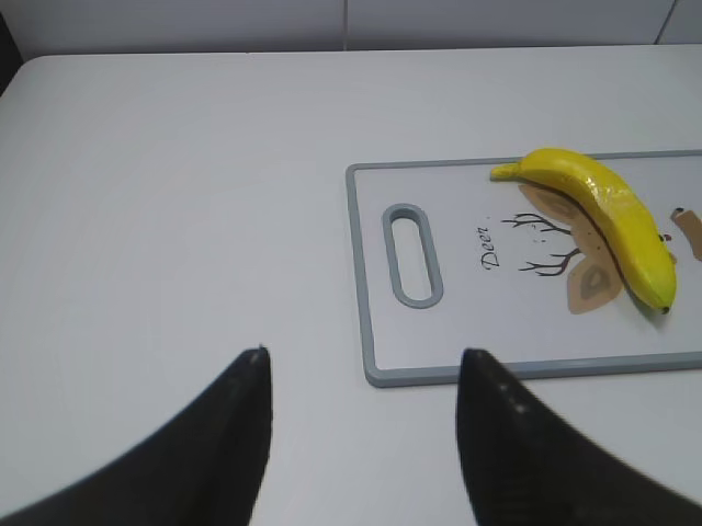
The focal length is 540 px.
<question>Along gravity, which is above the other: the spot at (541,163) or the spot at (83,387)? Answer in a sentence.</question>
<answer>It's the spot at (541,163).</answer>
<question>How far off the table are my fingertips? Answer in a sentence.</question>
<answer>The drop is 23.8 cm.</answer>
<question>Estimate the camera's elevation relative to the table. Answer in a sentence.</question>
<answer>The camera is at 34.9 cm.</answer>
